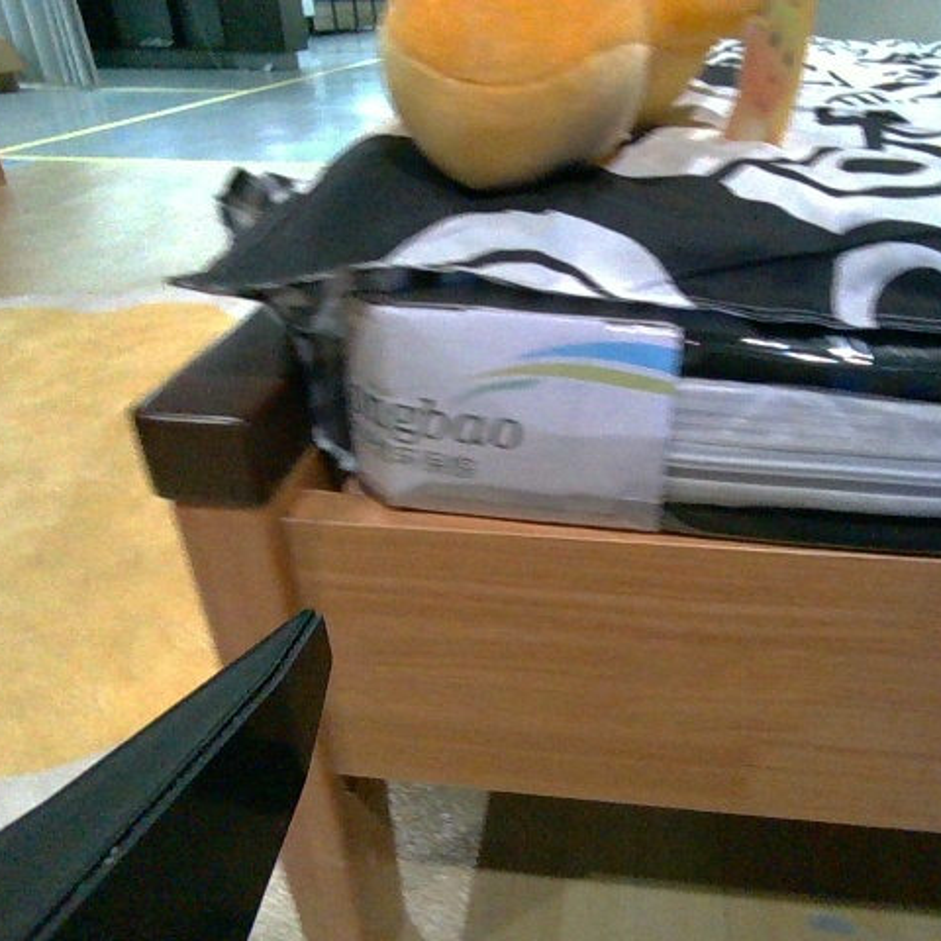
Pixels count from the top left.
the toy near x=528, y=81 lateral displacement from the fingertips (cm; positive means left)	2
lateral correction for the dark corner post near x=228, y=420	left
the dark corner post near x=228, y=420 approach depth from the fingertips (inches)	6
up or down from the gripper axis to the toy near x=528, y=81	up
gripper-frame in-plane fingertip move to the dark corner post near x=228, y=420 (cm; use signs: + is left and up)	[12, -4]
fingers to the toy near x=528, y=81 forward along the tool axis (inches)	8
